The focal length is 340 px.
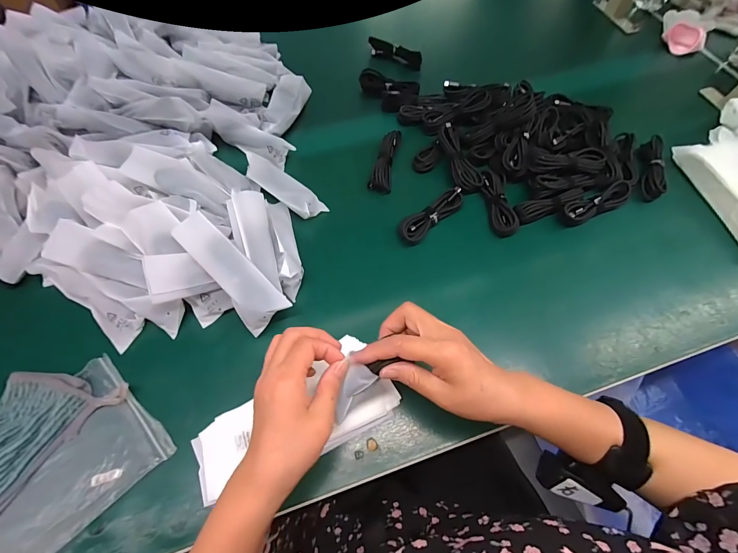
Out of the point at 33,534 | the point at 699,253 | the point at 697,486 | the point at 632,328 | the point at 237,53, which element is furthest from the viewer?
the point at 237,53

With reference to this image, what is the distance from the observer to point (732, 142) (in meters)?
0.49

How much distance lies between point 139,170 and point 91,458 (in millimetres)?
328

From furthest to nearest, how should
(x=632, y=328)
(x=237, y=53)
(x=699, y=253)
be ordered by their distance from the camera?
(x=237, y=53) → (x=699, y=253) → (x=632, y=328)

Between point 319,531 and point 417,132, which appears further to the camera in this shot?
point 417,132

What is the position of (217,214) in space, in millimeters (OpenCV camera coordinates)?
(-212, -87, 475)

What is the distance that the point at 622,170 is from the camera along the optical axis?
0.50m

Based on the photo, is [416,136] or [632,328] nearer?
[632,328]

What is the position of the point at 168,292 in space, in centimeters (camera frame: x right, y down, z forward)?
(-22.1, 1.8, 37.3)

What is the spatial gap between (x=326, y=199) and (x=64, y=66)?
436mm

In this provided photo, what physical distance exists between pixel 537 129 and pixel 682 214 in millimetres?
237

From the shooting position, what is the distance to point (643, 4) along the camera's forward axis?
2.338 feet

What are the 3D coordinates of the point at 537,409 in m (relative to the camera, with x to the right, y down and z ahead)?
(0.140, 0.111, 0.282)

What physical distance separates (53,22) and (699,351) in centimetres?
113.8

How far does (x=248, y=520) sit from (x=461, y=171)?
0.48 m

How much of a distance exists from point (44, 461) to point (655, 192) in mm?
822

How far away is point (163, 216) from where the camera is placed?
398 mm

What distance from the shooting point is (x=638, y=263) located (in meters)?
0.46

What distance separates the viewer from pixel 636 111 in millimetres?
731

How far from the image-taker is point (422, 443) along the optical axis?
355 millimetres

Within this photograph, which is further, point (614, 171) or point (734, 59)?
point (734, 59)

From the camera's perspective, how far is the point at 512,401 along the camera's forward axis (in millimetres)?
281

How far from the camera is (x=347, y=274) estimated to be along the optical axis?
450mm
